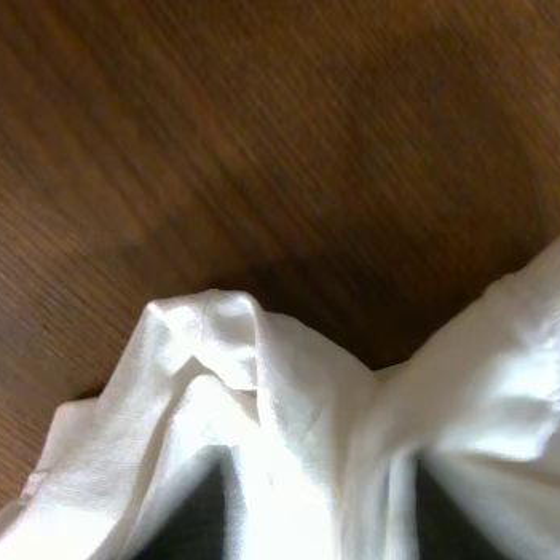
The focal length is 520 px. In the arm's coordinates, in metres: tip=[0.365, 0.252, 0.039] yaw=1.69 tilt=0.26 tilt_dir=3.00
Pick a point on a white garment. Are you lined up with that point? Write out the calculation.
White garment: pixel (232, 380)
Spot straight below the gripper: (315, 441)
Gap right in the image ≈ -0.018 m
Gap up in the image ≈ 0.008 m
Image right, in the arm's axes = (cos(yaw), sin(yaw)) = (cos(1.69), sin(1.69)) = (-0.119, 0.993)
Image up, in the arm's axes = (-sin(yaw), cos(yaw)) = (-0.993, -0.119)
Move = gap right · image right + gap up · image up = -0.018 · (-0.119, 0.993) + 0.008 · (-0.993, -0.119) = (-0.006, -0.019) m
Target = tip + move = (0.365, 0.252) + (-0.006, -0.019) = (0.359, 0.233) m
Length of the move = √((-0.006)² + (-0.019)²) = 0.01992 m
Lined up (within 0.02 m)? 0.01992 < 0.02, so yes
